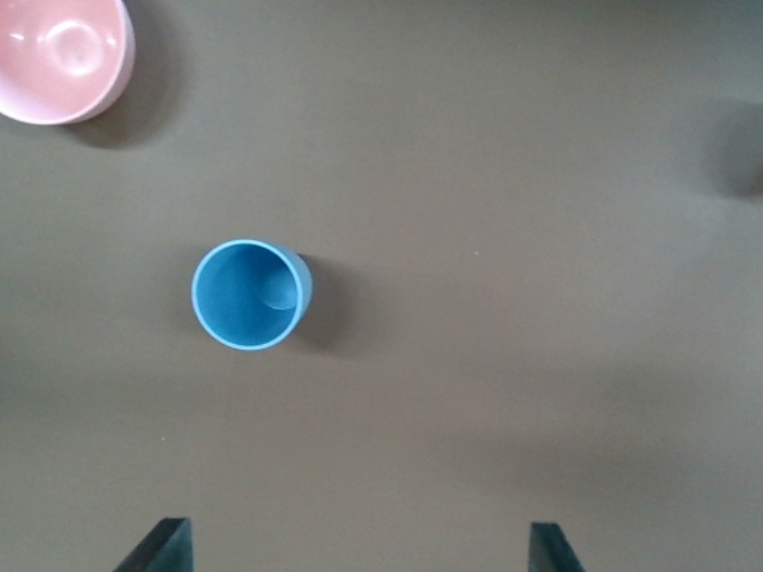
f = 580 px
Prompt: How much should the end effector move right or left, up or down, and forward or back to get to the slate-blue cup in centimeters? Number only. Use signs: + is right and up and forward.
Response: -11.7, 4.9, 34.3

